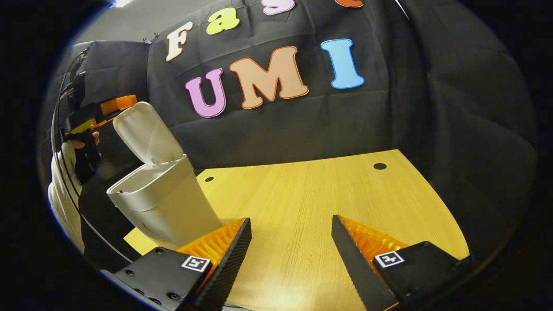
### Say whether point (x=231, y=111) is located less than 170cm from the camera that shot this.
yes

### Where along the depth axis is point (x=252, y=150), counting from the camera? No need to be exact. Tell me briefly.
About 93cm from the camera.

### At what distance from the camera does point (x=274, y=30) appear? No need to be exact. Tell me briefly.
Roughly 67cm from the viewpoint.

